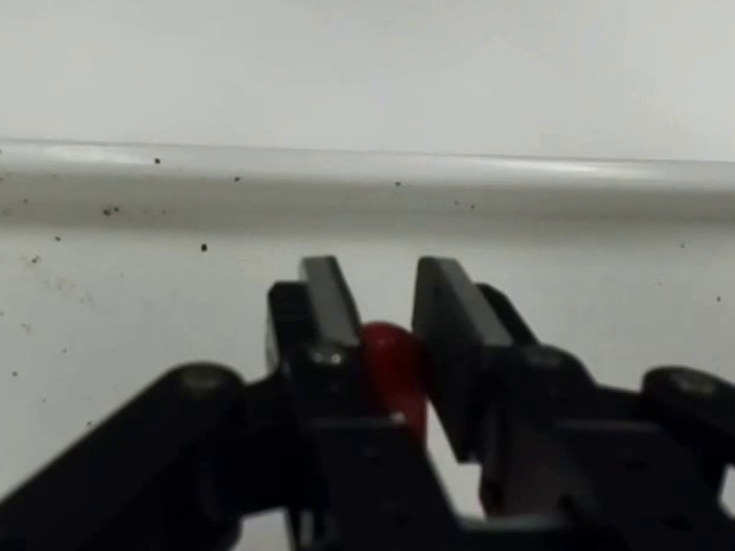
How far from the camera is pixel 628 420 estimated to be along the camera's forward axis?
0.124 metres

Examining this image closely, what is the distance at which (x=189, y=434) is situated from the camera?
10.7 cm

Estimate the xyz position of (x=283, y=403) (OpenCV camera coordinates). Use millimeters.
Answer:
(-12, 18, 126)

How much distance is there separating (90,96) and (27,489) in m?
0.236

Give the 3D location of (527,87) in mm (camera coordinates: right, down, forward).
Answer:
(62, -75, 358)

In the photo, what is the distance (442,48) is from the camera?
1.159 feet

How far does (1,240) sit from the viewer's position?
0.894ft

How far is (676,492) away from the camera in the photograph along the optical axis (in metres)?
0.103

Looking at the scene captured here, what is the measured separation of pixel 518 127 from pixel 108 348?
0.180m

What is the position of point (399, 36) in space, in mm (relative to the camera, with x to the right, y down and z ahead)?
(12, -96, 349)

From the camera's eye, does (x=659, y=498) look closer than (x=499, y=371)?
Yes

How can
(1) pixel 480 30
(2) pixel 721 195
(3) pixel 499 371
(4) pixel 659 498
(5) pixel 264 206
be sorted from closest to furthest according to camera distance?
(4) pixel 659 498
(3) pixel 499 371
(5) pixel 264 206
(2) pixel 721 195
(1) pixel 480 30

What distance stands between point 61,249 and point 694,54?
27.2 cm

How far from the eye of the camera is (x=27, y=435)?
0.259m

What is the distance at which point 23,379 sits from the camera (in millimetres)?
263

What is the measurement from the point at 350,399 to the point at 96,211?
0.186 m

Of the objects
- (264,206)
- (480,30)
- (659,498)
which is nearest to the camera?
(659,498)

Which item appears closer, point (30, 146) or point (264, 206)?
point (30, 146)

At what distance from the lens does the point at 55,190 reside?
0.269 meters

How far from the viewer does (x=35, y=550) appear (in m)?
0.086

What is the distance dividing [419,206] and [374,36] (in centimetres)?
8.2

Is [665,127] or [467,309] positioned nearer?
[467,309]

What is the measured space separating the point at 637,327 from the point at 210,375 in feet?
0.802
